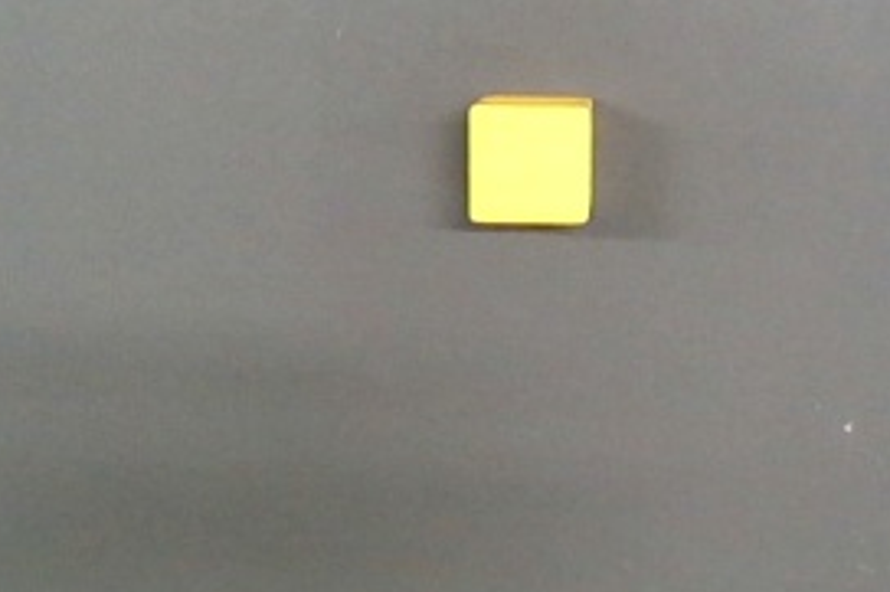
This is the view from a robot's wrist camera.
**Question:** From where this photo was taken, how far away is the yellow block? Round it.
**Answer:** I'd estimate 52 cm.

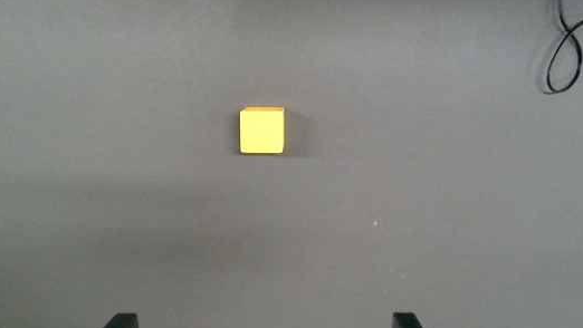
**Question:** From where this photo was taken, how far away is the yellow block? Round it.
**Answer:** I'd estimate 50 cm.

